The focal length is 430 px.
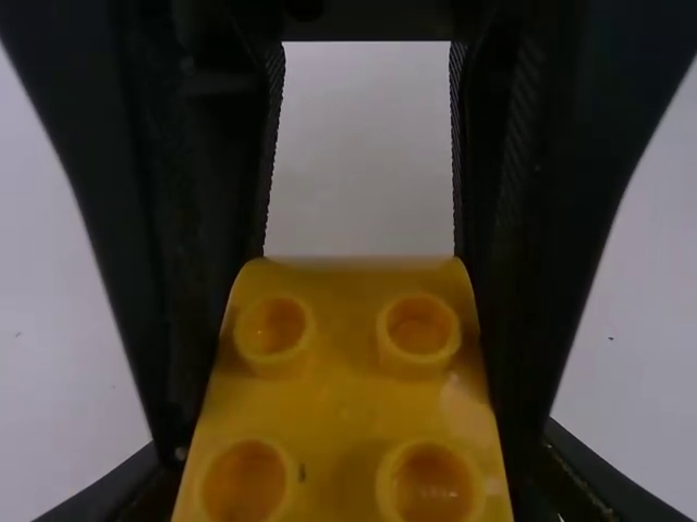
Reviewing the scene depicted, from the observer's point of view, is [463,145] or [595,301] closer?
[463,145]

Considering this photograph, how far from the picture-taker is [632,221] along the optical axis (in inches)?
5.56

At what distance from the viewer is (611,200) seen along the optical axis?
3.9cm

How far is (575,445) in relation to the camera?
0.062 metres

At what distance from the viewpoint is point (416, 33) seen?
88mm

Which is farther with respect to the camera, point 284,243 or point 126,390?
point 284,243

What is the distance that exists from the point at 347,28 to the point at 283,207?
0.239ft

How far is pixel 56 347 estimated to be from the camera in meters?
0.118

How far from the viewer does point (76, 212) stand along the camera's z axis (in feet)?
0.501

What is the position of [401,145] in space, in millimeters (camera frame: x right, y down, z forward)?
(18, -49, 172)

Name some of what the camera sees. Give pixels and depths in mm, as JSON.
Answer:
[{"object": "studded yellow block", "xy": [350, 381], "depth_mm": 52}]

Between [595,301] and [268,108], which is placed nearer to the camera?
[268,108]

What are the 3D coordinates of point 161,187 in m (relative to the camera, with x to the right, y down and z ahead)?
(-0.020, -0.008, 0.043)

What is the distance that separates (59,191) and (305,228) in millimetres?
99

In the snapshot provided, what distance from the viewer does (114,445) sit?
0.329 ft

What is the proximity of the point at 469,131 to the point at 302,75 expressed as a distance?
0.159 m

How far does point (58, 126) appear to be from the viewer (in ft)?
0.124

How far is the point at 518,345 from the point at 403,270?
23 mm
